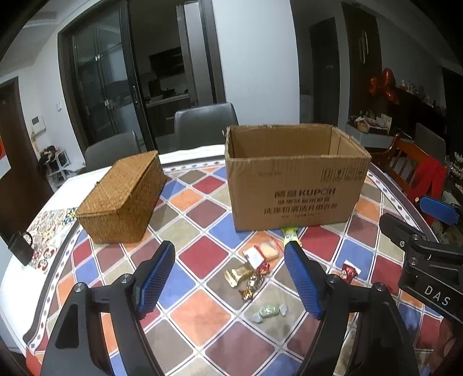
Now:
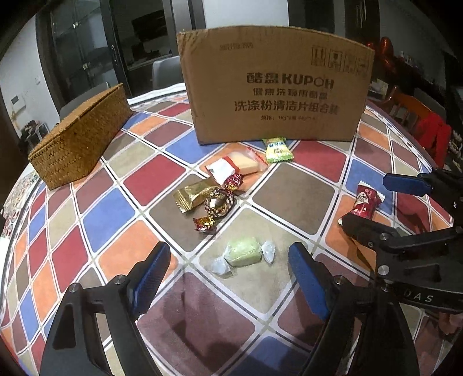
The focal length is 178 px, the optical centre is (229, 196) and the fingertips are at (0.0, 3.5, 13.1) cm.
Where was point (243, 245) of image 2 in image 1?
[269, 306]
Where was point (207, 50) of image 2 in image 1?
[249, 175]
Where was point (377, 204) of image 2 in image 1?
[354, 276]
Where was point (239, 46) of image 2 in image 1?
[272, 173]
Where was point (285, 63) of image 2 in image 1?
[302, 182]
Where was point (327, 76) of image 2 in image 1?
[331, 187]
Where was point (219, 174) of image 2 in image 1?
[253, 261]
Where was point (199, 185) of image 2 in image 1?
[241, 269]
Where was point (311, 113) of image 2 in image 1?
[317, 210]
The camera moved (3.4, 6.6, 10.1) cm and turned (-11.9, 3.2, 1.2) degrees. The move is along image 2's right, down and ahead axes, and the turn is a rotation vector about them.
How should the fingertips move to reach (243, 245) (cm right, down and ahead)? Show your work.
Same point in image 1: (269, 306)
Lens distortion: too large to triangulate
Estimated depth ≈ 12.6 cm
Right of the camera = (x - centre x) * depth / focal length = (243 - 229) * 12.6 / 178 = 1.0 cm
Down from the camera = (y - centre y) * depth / focal length = (245 - 196) * 12.6 / 178 = 3.5 cm
From the fingertips = (right, down, depth) - fingertips = (1.0, 3.5, 12.6) - (0.0, 3.5, 13.1) = (1.0, 0.0, -0.5) cm
If I closed now, would that point be between the fingertips? yes
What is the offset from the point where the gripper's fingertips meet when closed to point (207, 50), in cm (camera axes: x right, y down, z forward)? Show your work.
Same point in image 1: (249, 175)
Lens distortion: too large to triangulate
Estimated depth ≈ 13.0 cm
Right of the camera ≈ -2.1 cm
Down from the camera ≈ -14.4 cm
From the fingertips = (right, down, depth) - fingertips = (-2.1, -14.4, 13.0) - (0.0, 3.5, 13.1) = (-2.1, -17.9, -0.1) cm
If I closed now, would that point be between the fingertips? no
